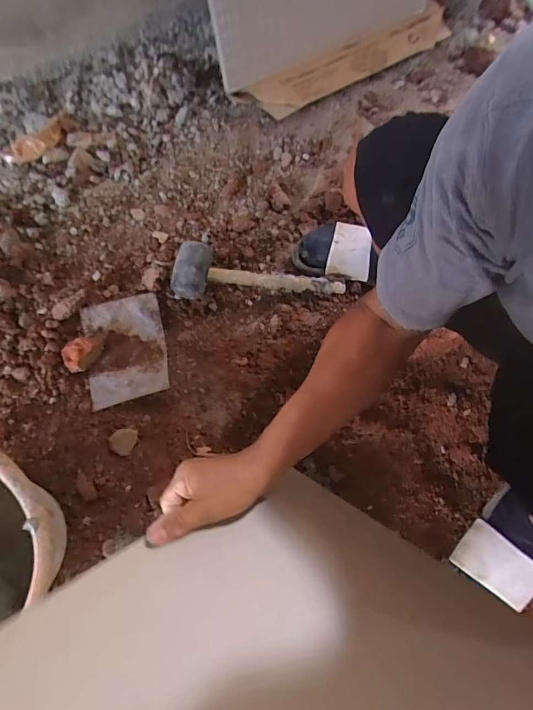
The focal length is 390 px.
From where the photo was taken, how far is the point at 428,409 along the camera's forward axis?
68.5 centimetres

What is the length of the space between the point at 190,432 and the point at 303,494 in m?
0.287

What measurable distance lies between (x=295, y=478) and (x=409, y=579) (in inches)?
5.77

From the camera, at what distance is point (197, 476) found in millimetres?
374

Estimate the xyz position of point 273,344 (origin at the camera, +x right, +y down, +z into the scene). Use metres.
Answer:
(0.012, -0.019, 0.704)

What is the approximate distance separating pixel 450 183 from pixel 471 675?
35.8 centimetres

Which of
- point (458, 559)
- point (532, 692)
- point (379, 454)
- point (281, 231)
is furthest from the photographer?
point (281, 231)

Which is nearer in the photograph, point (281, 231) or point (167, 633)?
point (167, 633)

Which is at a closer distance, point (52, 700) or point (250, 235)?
point (52, 700)

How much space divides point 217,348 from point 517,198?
0.517m

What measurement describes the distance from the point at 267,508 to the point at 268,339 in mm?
362

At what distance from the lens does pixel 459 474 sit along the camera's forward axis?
652 mm

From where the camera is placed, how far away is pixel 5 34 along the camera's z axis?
0.823 m

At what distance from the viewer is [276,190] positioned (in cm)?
79.6

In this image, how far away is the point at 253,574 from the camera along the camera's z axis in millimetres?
336

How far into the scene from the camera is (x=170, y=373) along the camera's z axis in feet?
2.193

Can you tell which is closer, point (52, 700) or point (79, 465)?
point (52, 700)

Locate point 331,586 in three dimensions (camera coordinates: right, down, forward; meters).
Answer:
(0.055, 0.197, 0.331)

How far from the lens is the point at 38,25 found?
803 mm

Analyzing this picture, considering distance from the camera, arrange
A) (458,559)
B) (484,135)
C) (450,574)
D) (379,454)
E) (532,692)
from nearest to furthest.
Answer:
(484,135), (532,692), (450,574), (458,559), (379,454)

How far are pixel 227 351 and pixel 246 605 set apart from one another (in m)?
0.433

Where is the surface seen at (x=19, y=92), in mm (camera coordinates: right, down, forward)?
(-525, -558, 829)

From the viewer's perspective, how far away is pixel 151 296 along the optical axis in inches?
28.24
